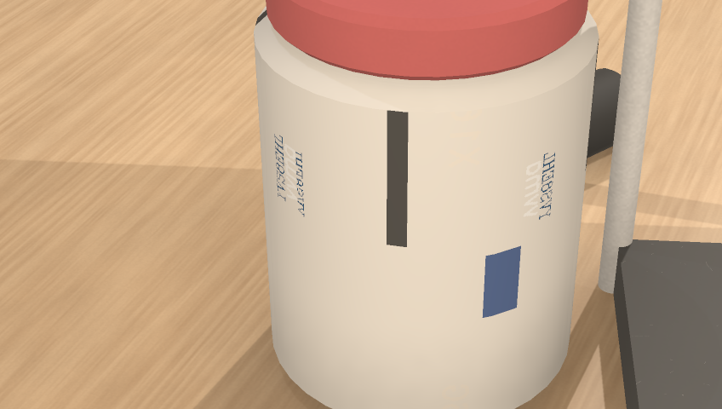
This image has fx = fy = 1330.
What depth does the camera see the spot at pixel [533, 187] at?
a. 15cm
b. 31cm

b

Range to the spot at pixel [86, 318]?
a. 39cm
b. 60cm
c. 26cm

a

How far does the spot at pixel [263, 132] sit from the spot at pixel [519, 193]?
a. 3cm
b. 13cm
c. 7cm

c

